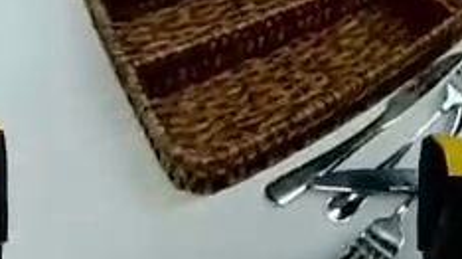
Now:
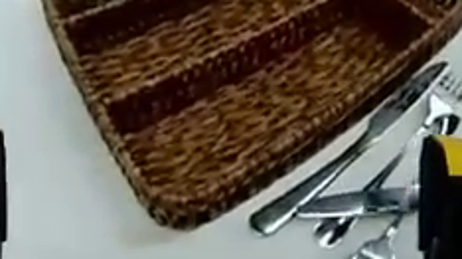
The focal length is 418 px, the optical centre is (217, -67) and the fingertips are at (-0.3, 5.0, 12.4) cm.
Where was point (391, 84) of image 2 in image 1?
[411, 68]
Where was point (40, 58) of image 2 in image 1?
[71, 23]
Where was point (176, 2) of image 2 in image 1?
out of view
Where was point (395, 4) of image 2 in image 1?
out of view
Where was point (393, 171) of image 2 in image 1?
[407, 152]
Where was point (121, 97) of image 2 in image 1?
[150, 60]
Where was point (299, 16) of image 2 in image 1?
out of view
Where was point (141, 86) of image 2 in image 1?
[169, 51]
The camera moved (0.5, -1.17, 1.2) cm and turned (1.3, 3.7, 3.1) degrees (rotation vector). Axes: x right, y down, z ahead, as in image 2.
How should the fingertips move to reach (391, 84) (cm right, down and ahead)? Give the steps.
In image 1: (411, 68)
Lens distortion: too large to triangulate
Depth: about 28.7 cm
Right of the camera: about 13.5 cm
Down from the camera: about 11.6 cm
Offset = (right, down, depth) - fingertips = (13.5, 11.6, 28.7) - (-0.3, 5.0, 12.4) = (13.8, 6.6, 16.3) cm
If I closed now, would that point be between the fingertips? no
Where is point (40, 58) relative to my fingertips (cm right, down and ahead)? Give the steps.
In image 1: (71, 23)
Lens distortion: too large to triangulate
Depth: about 32.5 cm
Right of the camera: about -15.2 cm
Down from the camera: about 10.7 cm
Offset = (right, down, depth) - fingertips = (-15.2, 10.7, 32.5) - (-0.3, 5.0, 12.4) = (-14.9, 5.7, 20.1) cm
If I closed now, would that point be between the fingertips? no
